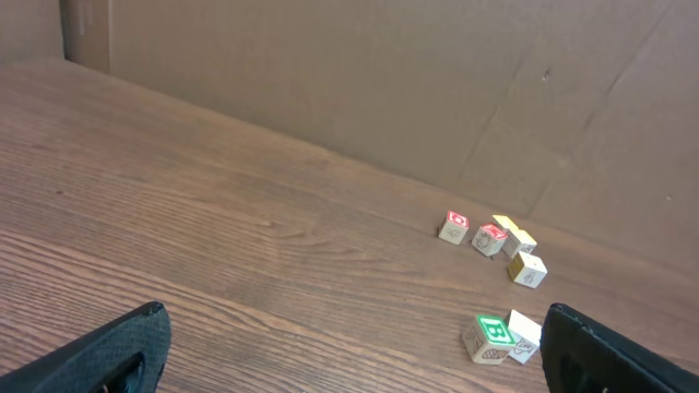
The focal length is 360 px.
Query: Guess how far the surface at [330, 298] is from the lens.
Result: 13.0 inches.
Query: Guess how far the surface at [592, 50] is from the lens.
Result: 20.0 inches.
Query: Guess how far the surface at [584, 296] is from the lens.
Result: 18.6 inches.
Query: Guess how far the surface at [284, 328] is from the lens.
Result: 11.3 inches.
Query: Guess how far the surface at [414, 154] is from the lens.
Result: 24.2 inches.
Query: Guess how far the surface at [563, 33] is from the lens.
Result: 19.8 inches.
